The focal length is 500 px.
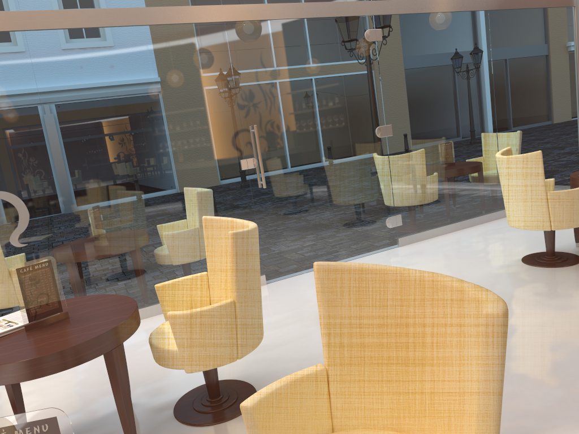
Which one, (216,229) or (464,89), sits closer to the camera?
(216,229)

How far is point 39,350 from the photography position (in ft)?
7.16

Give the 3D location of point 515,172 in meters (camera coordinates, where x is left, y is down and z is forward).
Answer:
(-1.87, -0.37, 4.15)

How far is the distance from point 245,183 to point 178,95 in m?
0.99

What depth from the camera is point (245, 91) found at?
4689mm

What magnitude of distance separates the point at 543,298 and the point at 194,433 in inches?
103

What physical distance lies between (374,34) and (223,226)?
3.23 m

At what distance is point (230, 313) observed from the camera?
97.8 inches

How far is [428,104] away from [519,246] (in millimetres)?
1829

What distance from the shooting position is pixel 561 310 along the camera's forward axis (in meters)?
3.40

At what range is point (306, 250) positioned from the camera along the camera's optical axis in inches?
202

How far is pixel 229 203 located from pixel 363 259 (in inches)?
63.5

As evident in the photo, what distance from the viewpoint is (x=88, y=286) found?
4.24m

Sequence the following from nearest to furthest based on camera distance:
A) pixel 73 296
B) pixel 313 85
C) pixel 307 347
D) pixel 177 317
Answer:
1. pixel 177 317
2. pixel 307 347
3. pixel 73 296
4. pixel 313 85

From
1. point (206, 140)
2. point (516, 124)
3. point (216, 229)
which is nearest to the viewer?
point (216, 229)

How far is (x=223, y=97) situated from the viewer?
4.60 m

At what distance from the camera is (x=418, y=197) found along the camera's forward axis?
569 centimetres

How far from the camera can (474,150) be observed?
19.7ft

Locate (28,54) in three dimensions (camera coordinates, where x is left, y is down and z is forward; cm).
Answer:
(203, -126, 390)

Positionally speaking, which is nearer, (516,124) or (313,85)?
(313,85)

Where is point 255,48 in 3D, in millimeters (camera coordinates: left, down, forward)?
(320, -1578, 4688)

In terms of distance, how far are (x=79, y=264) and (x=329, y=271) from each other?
10.5 ft

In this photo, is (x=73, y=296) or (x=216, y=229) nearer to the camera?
(x=216, y=229)
